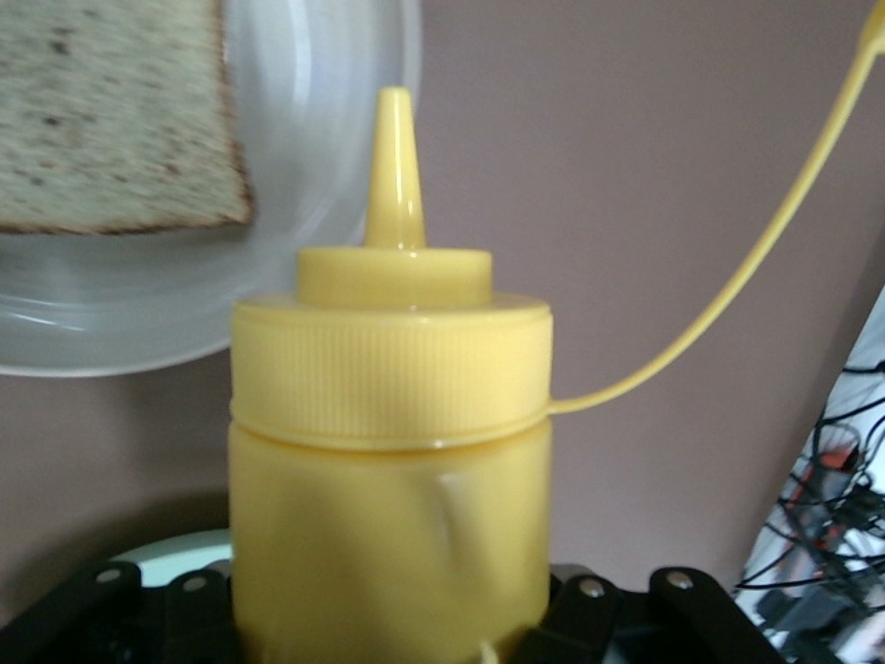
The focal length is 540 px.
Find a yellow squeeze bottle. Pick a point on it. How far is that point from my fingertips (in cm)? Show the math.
Where the fingertips would meet: pixel (410, 529), depth ≈ 16.4 cm
Yellow squeeze bottle: pixel (392, 428), depth ≈ 7.1 cm
Ahead = object depth - fingertip depth = 7.1 - 16.4 = -9.3 cm
Right of the fingertips ≈ 0.4 cm
Down from the fingertips ≈ -4.7 cm
Straight-line distance = √(ahead² + right² + down²) = √((-9.3)² + 0.4² + (-4.7)²) = 10.4 cm
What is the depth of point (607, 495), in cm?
39.2
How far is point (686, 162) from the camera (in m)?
0.27
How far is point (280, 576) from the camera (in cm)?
7.9
